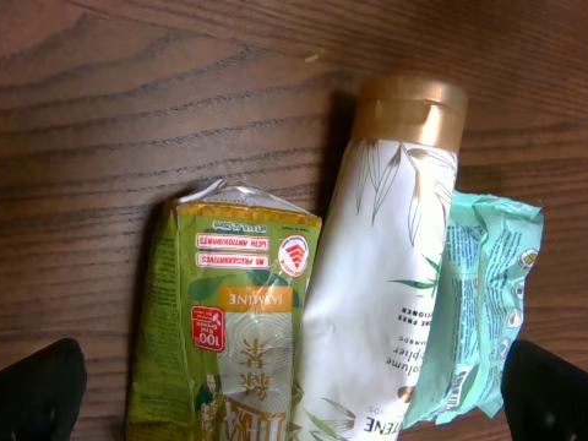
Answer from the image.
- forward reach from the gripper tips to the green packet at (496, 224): 11.3 centimetres
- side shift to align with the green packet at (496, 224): right by 10.9 centimetres
